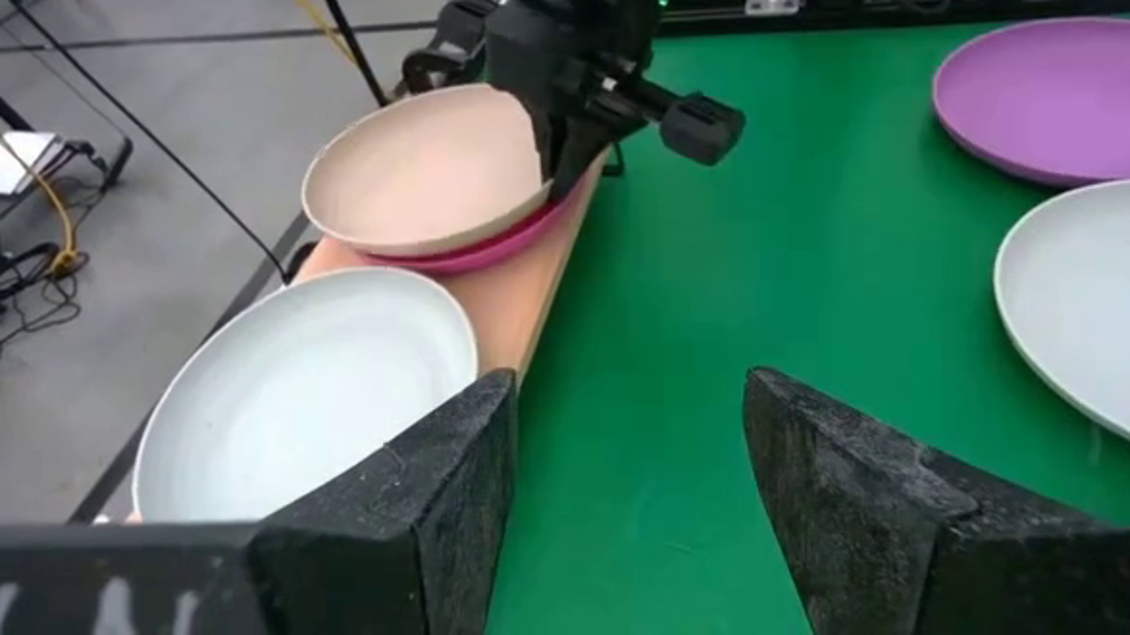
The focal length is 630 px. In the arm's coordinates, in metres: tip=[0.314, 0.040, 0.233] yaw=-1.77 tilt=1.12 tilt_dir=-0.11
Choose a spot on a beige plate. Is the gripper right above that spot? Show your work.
Beige plate: pixel (428, 177)
Spot straight below the gripper: below the picture
Gap right in the picture ≈ -0.156 m
Gap up in the picture ≈ 0.329 m
Picture right, in the arm's axes = (cos(yaw), sin(yaw)) = (cos(-1.77), sin(-1.77)) = (-0.198, -0.980)
Picture up, in the arm's axes = (-sin(yaw), cos(yaw)) = (0.980, -0.198)
Move = gap right * picture right + gap up * picture up = -0.156 * (-0.198, -0.980) + 0.329 * (0.980, -0.198) = (0.353, 0.088) m
Goal = tip + move = (0.314, 0.040) + (0.353, 0.088) = (0.667, 0.128) m
Length of the move = sqrt(0.353^2 + 0.088^2) = 0.364 m
Lined up (within 0.02 m)? 0.364 >= 0.02, so no
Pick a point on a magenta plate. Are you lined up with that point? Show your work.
Magenta plate: pixel (514, 245)
Spot straight below the gripper: below the picture
Gap right in the picture ≈ -0.082 m
Gap up in the picture ≈ 0.241 m
Picture right, in the arm's axes = (cos(yaw), sin(yaw)) = (cos(-1.77), sin(-1.77)) = (-0.198, -0.980)
Picture up, in the arm's axes = (-sin(yaw), cos(yaw)) = (0.980, -0.198)
Move = gap right * picture right + gap up * picture up = -0.082 * (-0.198, -0.980) + 0.241 * (0.980, -0.198) = (0.252, 0.033) m
Goal = tip + move = (0.314, 0.040) + (0.252, 0.033) = (0.566, 0.073) m
Length of the move = sqrt(0.252^2 + 0.033^2) = 0.254 m
Lined up (within 0.02 m)? 0.254 >= 0.02, so no
